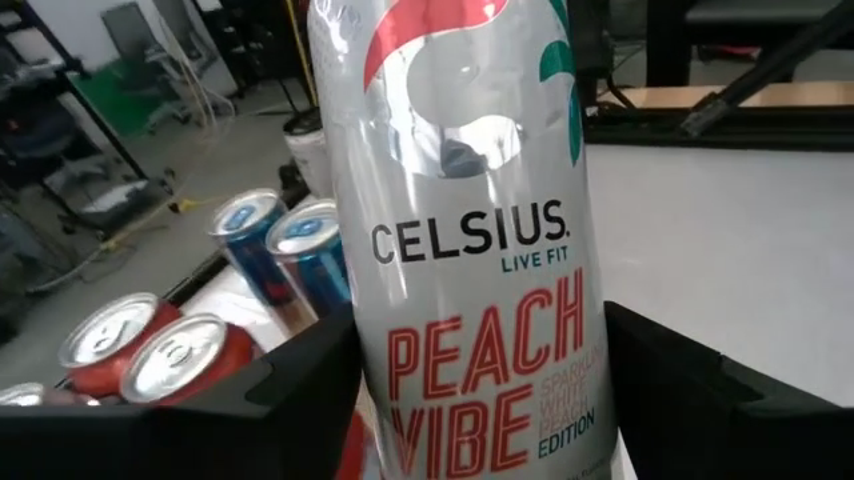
Q1. If the robot must leave behind whichever item appears nearer the top of the photo, which of the blue can at (303, 239) or the red can at (200, 348) does it take?
A1. The red can.

Q2. Taking the gripper as zero, is the red can at (200, 348)'s sideways error toward the camera's right or left?
A2. Left.

Q3. Which direction, right or left, would you tug the red can at (200, 348) to get it nearer the middle of the image?
A3. Right.

